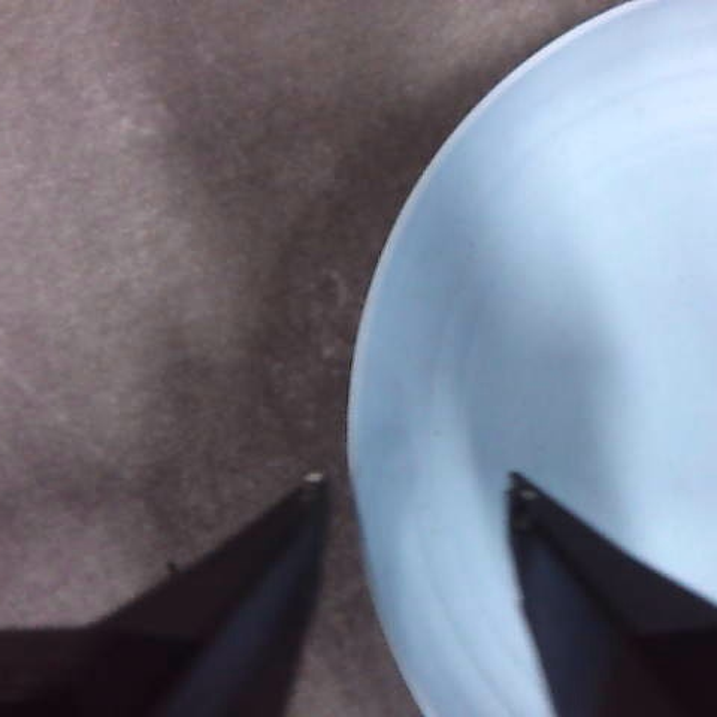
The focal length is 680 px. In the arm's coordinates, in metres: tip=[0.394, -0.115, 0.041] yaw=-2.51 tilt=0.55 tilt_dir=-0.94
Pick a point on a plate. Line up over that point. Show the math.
Plate: at (626, 299)
Going straight down, the gripper lands at: (417, 496)
Offset right in the image ~ 0.051 m
Offset up in the image ~ 0.046 m
Image right, in the arm's axes = (cos(yaw), sin(yaw)) = (cos(-2.51), sin(-2.51)) = (-0.807, -0.590)
Image up, in the arm's axes = (-sin(yaw), cos(yaw)) = (0.590, -0.807)
Move = offset right * image right + offset up * image up = 0.051 * (-0.807, -0.590) + 0.046 * (0.590, -0.807) = (-0.014, -0.067) m
New position = tip + move = (0.394, -0.115) + (-0.014, -0.067) = (0.380, -0.182) m
Distance to move = sqrt((-0.014)**2 + (-0.067)**2) = 0.068 m
Lined up before moving (within 0.02 m)? 0.068 >= 0.02, so no
